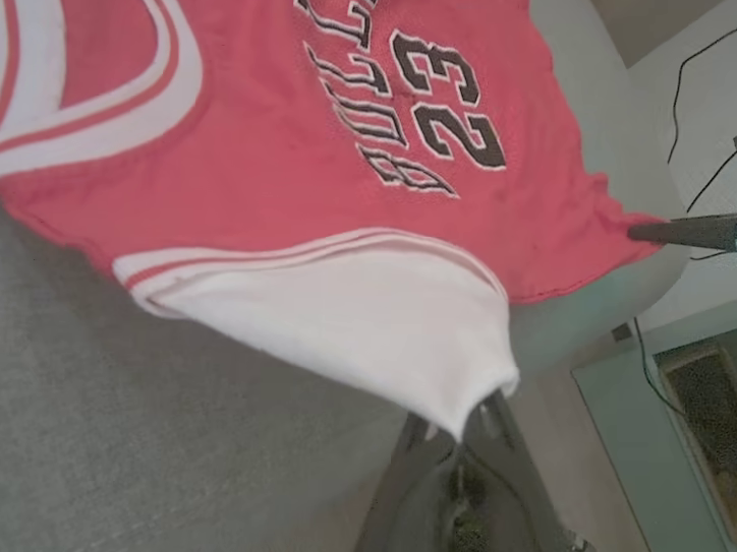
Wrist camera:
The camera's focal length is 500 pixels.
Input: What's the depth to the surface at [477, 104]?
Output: About 352 mm from the camera.
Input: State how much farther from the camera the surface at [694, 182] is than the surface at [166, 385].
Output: Around 719 mm, I think.
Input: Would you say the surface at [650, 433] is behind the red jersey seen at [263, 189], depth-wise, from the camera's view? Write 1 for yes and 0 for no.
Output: 1
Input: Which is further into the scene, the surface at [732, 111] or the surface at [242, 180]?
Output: My answer is the surface at [732, 111].
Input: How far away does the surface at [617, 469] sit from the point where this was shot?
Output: It's roughly 983 mm from the lens.
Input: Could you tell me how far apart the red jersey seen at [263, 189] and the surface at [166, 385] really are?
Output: Roughly 84 mm in a straight line.
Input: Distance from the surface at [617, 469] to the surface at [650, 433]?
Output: Looks like 122 mm.
